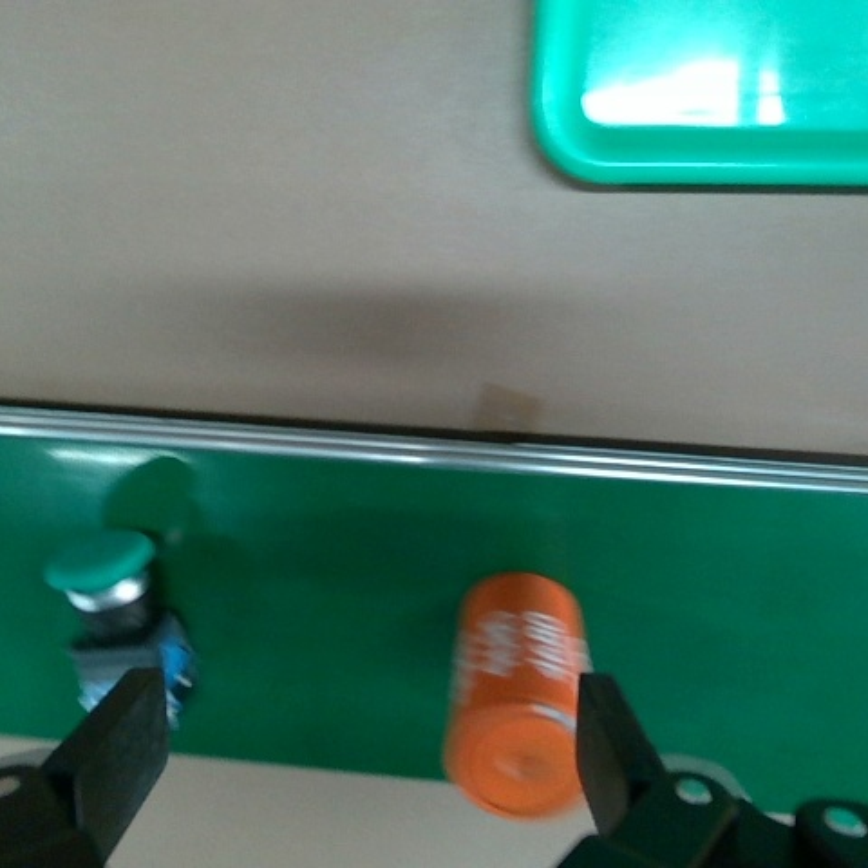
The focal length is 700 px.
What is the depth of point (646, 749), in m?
0.117
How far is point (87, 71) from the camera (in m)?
0.296
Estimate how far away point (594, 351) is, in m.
0.313
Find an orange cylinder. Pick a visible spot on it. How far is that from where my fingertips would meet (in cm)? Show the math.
Where the fingertips would meet: pixel (377, 691), depth ≈ 16.4 cm
Orange cylinder: pixel (518, 689), depth ≈ 20.8 cm
Forward = object depth - fingertip depth = 20.8 - 16.4 = 4.4 cm
Right of the fingertips ≈ 3.9 cm
Down from the fingertips ≈ 1.6 cm
Distance = √(forward² + right² + down²) = √(4.4² + 3.9² + 1.6²) = 6.1 cm
